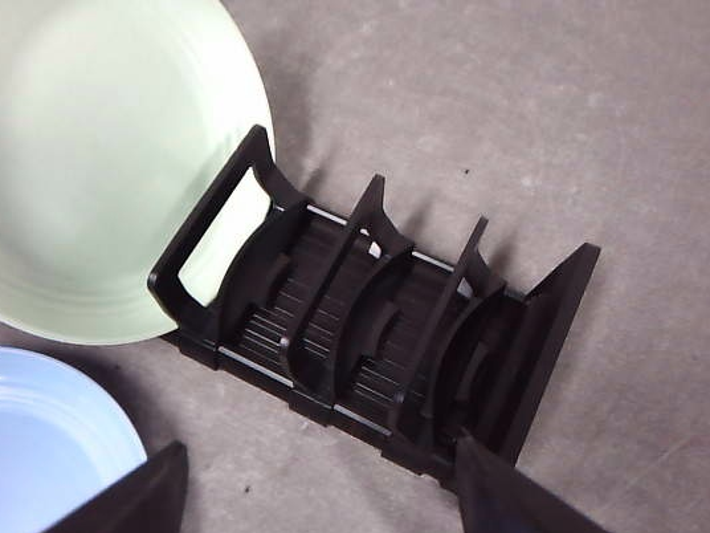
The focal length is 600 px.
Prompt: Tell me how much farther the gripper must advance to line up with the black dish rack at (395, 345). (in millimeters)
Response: About 200 mm

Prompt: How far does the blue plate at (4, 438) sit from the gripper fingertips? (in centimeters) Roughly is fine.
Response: About 26 cm

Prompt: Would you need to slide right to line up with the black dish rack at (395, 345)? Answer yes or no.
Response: Yes

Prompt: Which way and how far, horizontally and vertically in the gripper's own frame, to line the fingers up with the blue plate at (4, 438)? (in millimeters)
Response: 168 mm to the left; 104 mm down

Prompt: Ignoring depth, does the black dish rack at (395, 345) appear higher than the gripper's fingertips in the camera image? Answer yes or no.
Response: Yes

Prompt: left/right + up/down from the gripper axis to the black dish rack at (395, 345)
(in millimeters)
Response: 42 mm to the right; 63 mm down

